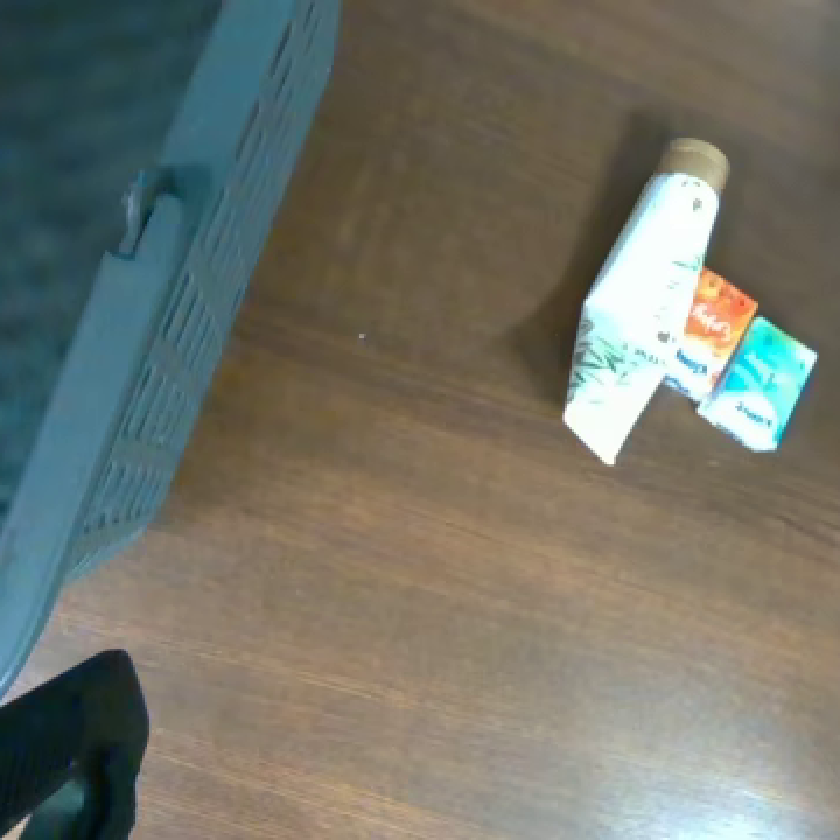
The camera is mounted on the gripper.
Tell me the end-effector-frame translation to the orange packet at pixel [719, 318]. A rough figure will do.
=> right by 127 millimetres, down by 85 millimetres, forward by 403 millimetres
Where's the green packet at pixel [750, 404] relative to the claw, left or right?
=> right
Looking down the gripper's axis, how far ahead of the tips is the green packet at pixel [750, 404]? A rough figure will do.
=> 373 millimetres
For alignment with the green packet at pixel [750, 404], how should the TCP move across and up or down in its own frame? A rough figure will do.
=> right by 145 millimetres, down by 133 millimetres
